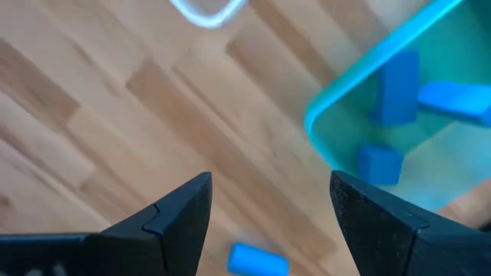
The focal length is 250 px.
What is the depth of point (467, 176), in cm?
26.4
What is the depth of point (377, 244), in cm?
7.3
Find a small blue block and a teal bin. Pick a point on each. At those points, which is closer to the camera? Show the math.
Small blue block: at (394, 113), depth ≈ 21.1 cm
Teal bin: at (443, 145), depth ≈ 25.4 cm
Comparison: 21.1 < 25.4
Closer: small blue block
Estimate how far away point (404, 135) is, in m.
0.251
